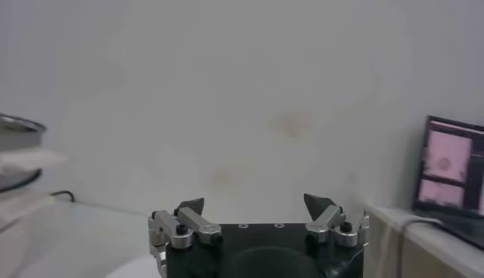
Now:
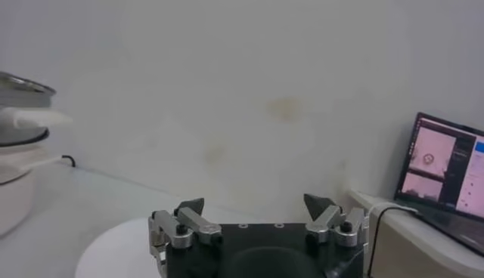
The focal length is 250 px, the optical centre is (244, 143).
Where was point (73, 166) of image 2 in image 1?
[72, 201]
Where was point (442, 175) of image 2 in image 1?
[461, 180]
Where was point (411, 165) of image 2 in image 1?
[426, 172]
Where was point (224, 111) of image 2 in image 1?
[225, 131]
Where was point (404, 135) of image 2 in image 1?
[415, 141]
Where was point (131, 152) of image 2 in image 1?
[133, 182]
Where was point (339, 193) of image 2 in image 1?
[353, 207]
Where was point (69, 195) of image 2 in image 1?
[69, 234]
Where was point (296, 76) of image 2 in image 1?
[297, 90]
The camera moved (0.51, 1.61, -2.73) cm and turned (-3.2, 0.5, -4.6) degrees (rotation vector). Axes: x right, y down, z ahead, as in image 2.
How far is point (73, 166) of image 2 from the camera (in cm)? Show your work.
In image 1: (72, 201)
Lens distortion: small
Without the rotation = (72, 201) rotated by (3.2, -0.5, 4.6) degrees = (67, 173)
Parallax in y = 173 − 166 = 7 px, too small to triangulate
Depth ≈ 67.2 cm
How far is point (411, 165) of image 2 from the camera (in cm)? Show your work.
In image 1: (426, 172)
Lens distortion: small
Without the rotation = (426, 172) rotated by (3.2, -0.5, 4.6) degrees = (419, 172)
Parallax in x = 419 − 411 = 8 px, too small to triangulate
Depth ≈ 67.2 cm
